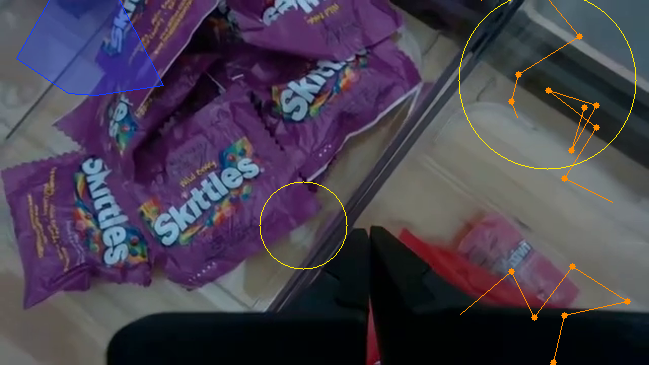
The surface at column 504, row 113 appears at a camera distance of one hundred seventy-eight millimetres.
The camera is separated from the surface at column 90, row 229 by one hundred sixty millimetres.
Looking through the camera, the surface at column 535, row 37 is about one hundred sixty-eight millimetres away.
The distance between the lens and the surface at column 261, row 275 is one hundred seventy-five millimetres.
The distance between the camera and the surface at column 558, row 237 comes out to one hundred sixty-seven millimetres.
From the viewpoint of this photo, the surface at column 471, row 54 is one hundred eighty-one millimetres away.
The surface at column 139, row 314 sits one hundred seventy-six millimetres from the camera.
